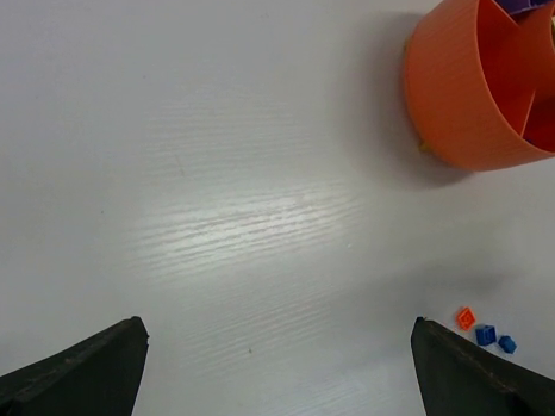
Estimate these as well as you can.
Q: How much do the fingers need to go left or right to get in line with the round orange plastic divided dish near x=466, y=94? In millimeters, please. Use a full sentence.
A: The TCP must translate sideways to align with the round orange plastic divided dish near x=466, y=94, by 127 mm right.
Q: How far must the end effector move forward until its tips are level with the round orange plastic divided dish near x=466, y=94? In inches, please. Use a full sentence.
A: Moving straight along its axis, the tool tip reaches the level of the round orange plastic divided dish near x=466, y=94 after 8.7 in.
